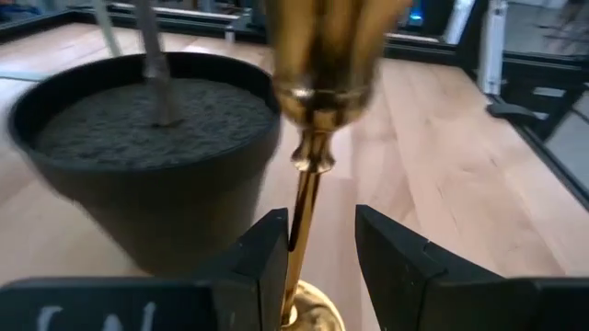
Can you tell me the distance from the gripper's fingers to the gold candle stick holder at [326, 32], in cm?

7 centimetres from the fingertips.

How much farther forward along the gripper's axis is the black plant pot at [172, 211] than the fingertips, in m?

That'd be 0.01 metres.

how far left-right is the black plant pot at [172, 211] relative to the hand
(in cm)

Estimate: 6 centimetres left.

